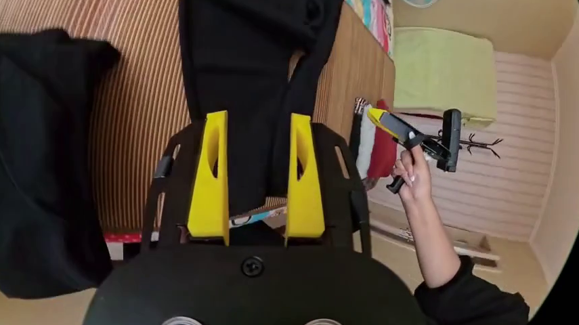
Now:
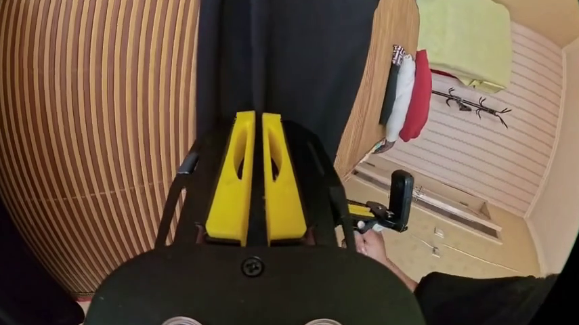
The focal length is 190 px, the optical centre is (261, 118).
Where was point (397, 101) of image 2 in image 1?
[361, 146]
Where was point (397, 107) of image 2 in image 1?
[361, 150]
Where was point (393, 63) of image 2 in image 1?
[355, 113]
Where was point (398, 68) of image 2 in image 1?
[361, 117]
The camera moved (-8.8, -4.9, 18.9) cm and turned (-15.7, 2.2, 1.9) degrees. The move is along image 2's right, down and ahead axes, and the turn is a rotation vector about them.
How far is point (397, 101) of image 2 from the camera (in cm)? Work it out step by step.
Match in image 1: (361, 146)
Lens distortion: too large to triangulate
Estimated depth ~ 58.3 cm
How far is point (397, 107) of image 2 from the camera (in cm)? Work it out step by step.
Match in image 1: (361, 150)
Lens distortion: too large to triangulate
Estimated depth ~ 58.6 cm
